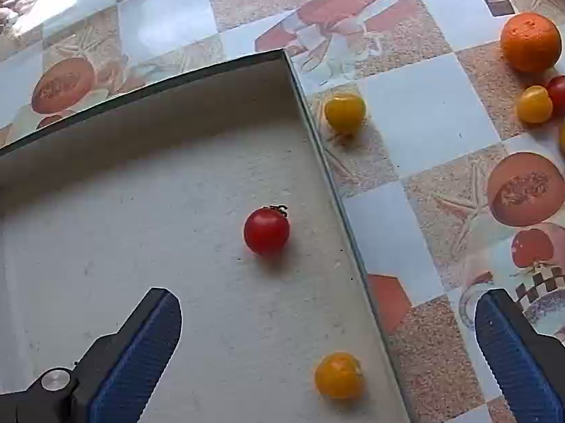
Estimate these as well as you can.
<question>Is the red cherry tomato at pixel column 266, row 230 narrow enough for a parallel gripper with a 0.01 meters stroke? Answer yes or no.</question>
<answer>no</answer>
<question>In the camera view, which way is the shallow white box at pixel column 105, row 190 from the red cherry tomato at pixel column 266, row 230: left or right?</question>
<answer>left</answer>
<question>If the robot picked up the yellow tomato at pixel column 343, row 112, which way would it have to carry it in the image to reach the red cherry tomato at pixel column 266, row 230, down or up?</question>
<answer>down</answer>
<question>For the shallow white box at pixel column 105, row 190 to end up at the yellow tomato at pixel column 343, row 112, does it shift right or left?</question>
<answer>right</answer>
